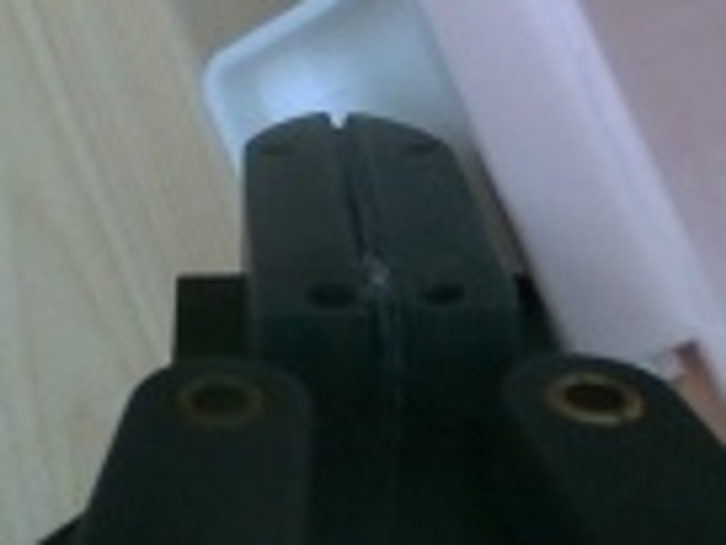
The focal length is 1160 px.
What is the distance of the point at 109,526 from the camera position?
0.203 feet

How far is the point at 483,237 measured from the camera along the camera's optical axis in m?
0.089

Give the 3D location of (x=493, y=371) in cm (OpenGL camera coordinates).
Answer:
(0.9, -0.7, -8.2)

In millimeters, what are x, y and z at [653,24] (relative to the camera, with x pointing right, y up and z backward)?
(52, 45, -213)

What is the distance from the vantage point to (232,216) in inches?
8.49

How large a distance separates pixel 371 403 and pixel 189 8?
5.89 inches

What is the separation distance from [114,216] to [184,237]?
0.046 feet

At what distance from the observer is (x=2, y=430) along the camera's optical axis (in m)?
0.216

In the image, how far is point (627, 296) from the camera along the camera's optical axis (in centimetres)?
8.7

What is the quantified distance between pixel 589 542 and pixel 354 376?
0.075 ft

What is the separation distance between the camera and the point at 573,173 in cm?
8.7

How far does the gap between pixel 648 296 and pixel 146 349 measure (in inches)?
5.62

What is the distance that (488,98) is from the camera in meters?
0.088

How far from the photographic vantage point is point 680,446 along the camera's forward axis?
7.1 cm

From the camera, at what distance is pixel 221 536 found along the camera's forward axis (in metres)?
0.062

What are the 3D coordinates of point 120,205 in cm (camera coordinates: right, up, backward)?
(-4.6, 1.3, -21.6)
